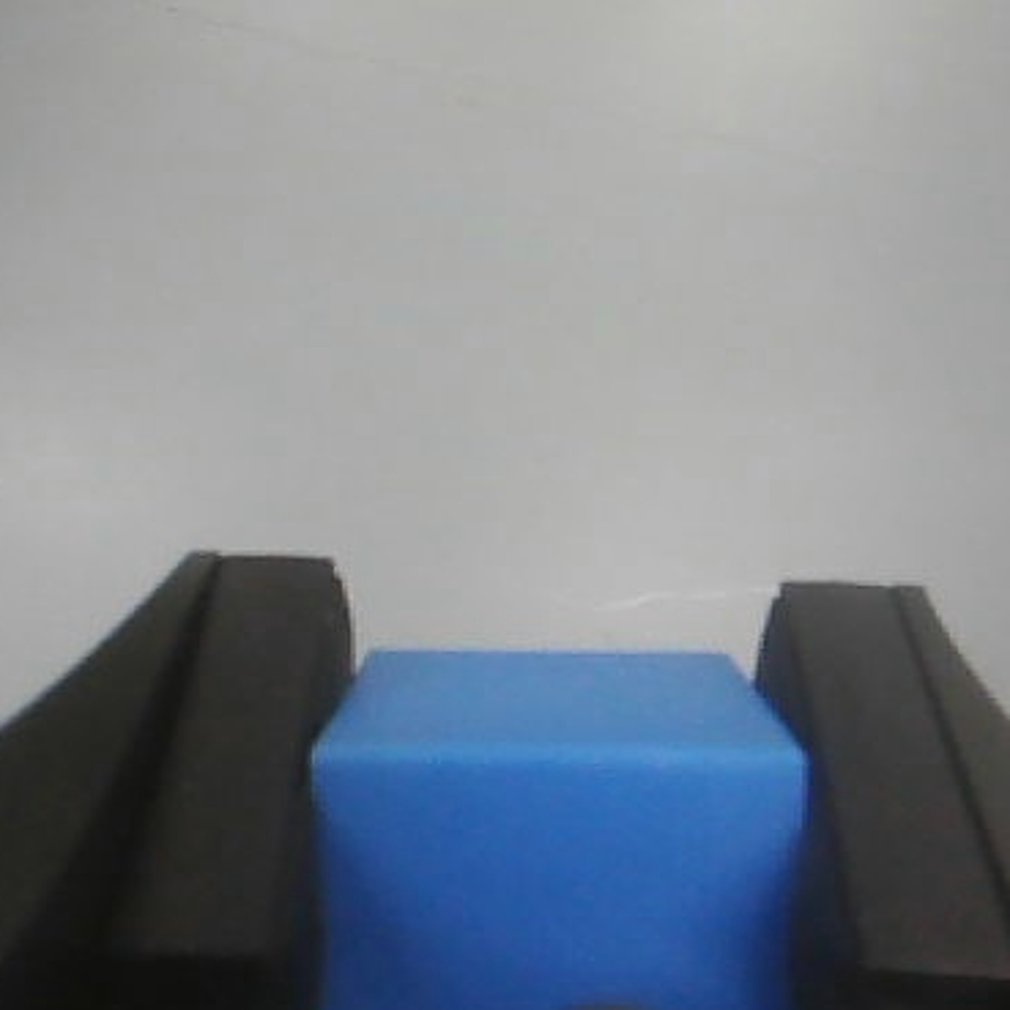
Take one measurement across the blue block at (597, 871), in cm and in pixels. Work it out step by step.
Physical span ≈ 3.3 cm
Edge pixels: (321, 871), (797, 871)
Span in pixels = 797 − 321 = 476 px
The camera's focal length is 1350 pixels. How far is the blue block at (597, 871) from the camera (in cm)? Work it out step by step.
Depth = focal length × physical span / span in pixels = 1350 × 3.3 / 476 = 9.4 cm
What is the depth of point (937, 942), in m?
0.077
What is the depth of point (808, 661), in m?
0.103
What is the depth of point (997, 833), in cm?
8.7
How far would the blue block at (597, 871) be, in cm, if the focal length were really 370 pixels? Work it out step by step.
Depth = focal length × physical span / span in pixels = 370 × 3.3 / 476 = 2.6 cm
